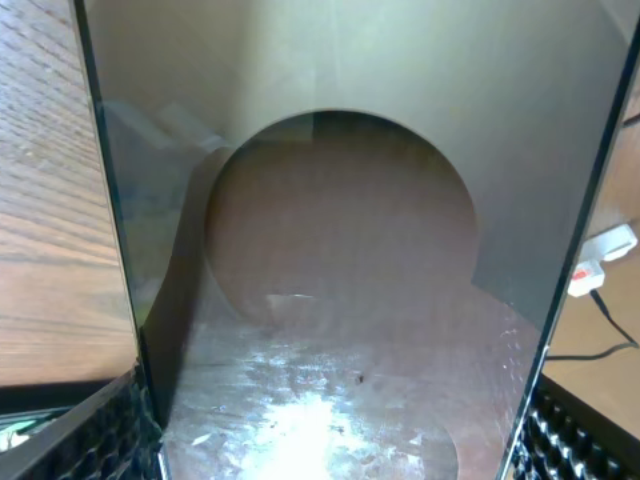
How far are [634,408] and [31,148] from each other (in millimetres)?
1038

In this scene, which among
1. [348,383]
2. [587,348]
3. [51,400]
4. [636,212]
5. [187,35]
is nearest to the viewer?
[187,35]

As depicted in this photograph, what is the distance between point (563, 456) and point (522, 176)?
0.053m

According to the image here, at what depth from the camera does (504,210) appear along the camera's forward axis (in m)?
0.070

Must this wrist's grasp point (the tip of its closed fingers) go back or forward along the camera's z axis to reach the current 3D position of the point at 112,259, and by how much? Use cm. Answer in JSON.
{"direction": "forward", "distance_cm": 12.6}

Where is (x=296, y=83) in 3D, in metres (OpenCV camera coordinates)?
(-0.003, -0.024, 0.065)

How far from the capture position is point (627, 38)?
0.059m

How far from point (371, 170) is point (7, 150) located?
5.00 inches

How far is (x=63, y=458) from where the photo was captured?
0.069 metres

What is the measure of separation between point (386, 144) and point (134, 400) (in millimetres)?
70

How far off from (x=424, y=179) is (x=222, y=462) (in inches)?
2.94

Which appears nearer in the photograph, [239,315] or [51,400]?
[239,315]

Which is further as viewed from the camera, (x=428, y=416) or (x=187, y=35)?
(x=428, y=416)

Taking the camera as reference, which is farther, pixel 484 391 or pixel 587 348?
pixel 587 348

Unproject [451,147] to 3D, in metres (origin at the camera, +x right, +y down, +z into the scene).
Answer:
(0.021, -0.015, 0.067)

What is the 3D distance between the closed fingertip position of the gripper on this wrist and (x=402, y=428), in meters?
0.015

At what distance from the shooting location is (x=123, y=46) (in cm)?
6.6

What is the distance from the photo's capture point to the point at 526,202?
0.069 metres

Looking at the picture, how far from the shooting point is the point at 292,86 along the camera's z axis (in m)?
0.066

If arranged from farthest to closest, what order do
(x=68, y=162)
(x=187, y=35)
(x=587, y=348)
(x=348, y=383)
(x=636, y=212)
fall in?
(x=587, y=348), (x=636, y=212), (x=68, y=162), (x=348, y=383), (x=187, y=35)

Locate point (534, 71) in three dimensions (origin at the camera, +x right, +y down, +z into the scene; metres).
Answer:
(0.031, -0.025, 0.061)

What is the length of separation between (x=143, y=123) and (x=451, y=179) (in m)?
0.050

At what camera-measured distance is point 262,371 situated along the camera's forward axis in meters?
0.086

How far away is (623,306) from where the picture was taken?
2.832ft

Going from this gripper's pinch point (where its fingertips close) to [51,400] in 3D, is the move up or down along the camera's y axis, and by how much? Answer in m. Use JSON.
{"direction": "down", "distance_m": 0.105}

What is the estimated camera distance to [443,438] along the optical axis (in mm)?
89

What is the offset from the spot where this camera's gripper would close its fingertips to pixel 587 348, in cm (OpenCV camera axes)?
(55.8, 19.5, 77.8)
